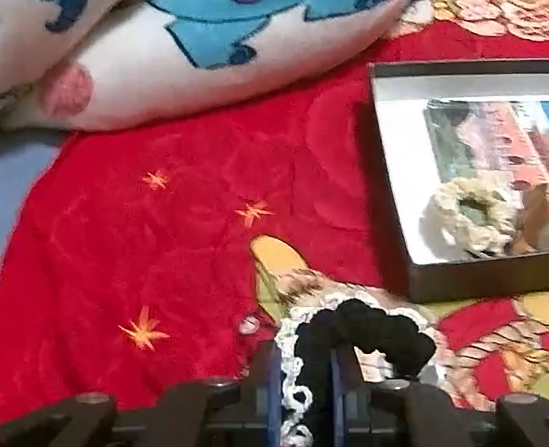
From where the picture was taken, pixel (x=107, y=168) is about 463 millimeters away.
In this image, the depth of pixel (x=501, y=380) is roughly 312 millimeters.
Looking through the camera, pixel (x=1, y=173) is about 494 millimeters away.
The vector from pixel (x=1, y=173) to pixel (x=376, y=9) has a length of 371 millimeters.
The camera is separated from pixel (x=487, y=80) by 478 millimeters.
